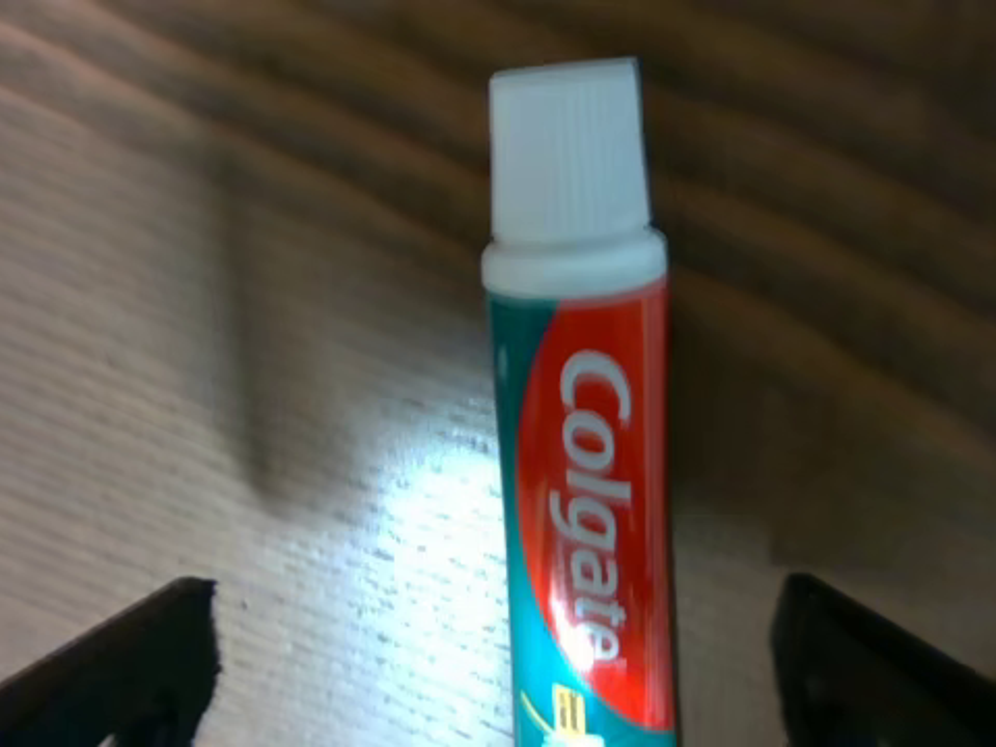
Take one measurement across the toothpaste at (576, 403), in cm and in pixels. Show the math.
Real size ≈ 1.9 cm
Opposite edges: (499, 405), (663, 402)
Size in pixels = √((663 - 499)² + (405 - 402)²) = 164 px
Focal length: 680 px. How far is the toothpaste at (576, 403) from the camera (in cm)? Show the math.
Distance from the camera = focal length × real size / size in pixels = 680 × 1.9 / 164 = 7.9 cm
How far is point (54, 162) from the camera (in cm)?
9.4
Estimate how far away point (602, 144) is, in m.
0.077
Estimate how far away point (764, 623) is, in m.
0.108
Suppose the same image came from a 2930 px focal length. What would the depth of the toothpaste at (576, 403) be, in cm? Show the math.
Distance from the camera = focal length × real size / size in pixels = 2930 × 1.9 / 164 = 33.9 cm
